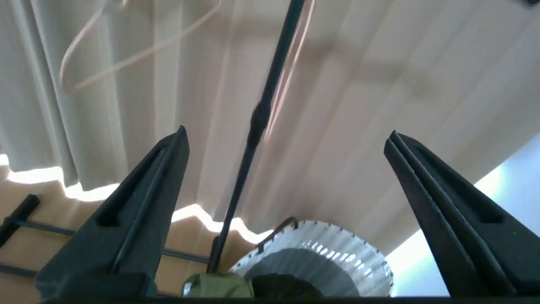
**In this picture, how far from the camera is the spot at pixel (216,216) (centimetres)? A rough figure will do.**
114 cm

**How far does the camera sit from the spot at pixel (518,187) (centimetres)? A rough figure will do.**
75 cm

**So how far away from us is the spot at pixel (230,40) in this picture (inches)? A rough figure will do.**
28 in

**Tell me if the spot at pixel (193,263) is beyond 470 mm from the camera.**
yep

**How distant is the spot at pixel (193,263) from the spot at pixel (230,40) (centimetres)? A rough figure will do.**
78 cm

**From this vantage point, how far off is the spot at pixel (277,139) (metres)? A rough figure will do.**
0.94 m

